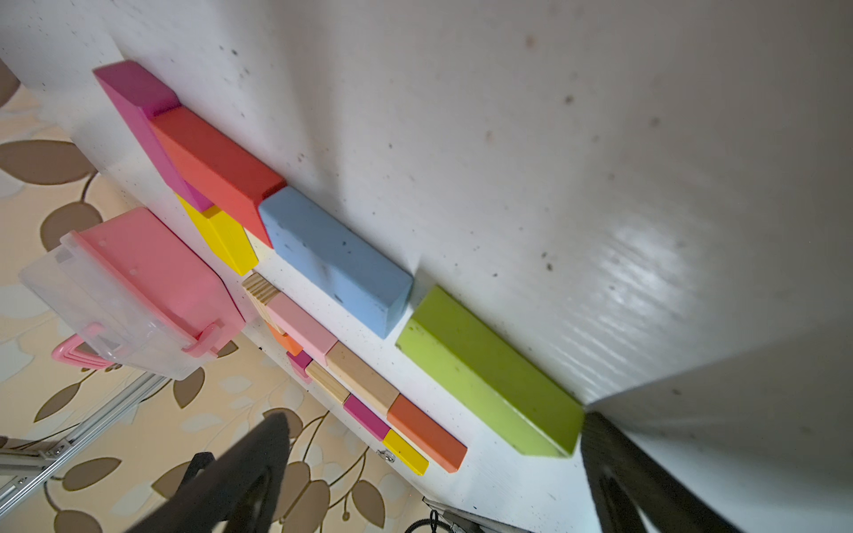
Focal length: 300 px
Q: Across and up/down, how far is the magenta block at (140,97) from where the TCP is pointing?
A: 4.4 in to the left, 3.5 in up
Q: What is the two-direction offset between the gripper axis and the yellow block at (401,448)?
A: 1.5 in to the left, 9.5 in down
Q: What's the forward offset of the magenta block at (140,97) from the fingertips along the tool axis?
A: 2.5 in
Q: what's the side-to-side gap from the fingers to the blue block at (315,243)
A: 1.6 in to the left
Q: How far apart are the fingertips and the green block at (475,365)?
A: 1.0 in
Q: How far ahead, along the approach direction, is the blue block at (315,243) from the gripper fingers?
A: 1.2 in
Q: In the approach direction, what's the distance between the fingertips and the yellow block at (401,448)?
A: 6.0 in
